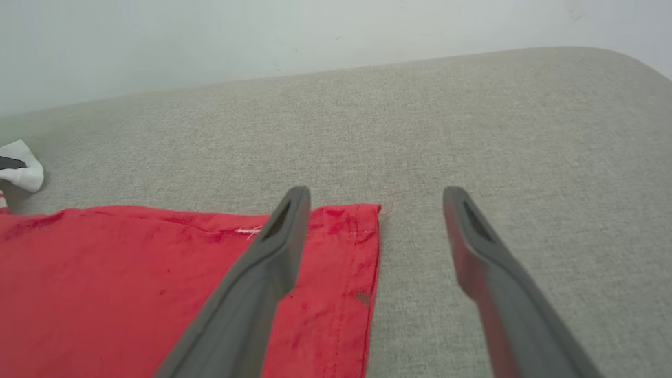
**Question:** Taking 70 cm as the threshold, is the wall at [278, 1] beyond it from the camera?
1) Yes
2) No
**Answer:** 2

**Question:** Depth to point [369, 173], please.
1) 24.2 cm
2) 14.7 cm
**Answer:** 1

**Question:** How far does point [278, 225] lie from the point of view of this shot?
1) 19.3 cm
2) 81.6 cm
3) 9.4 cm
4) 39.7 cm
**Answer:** 3

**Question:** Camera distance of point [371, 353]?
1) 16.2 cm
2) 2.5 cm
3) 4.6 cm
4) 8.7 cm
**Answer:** 1

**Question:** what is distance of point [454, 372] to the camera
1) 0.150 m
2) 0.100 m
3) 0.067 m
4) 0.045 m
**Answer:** 1

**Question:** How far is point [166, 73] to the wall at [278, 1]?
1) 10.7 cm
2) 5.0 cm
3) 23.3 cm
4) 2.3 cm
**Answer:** 3

